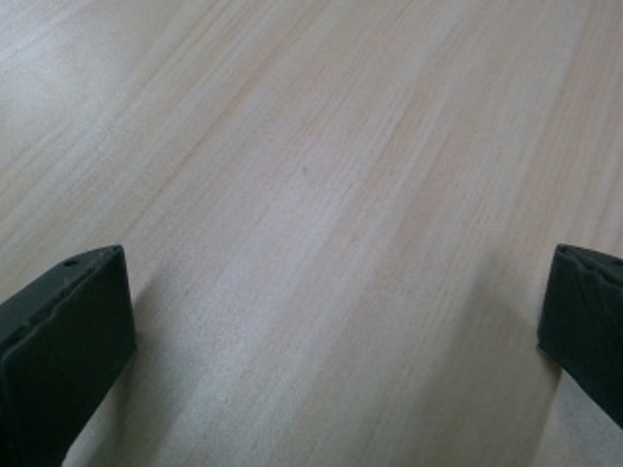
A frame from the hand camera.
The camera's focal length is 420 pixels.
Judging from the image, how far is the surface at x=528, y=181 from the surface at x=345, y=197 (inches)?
~2 inches
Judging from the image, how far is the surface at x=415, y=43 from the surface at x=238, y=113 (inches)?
~3 inches
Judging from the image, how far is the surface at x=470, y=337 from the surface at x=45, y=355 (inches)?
~3 inches
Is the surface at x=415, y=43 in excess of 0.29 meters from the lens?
No.
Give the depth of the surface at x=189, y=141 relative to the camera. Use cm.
12 centimeters.
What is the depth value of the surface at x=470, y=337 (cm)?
10 centimeters from the camera.
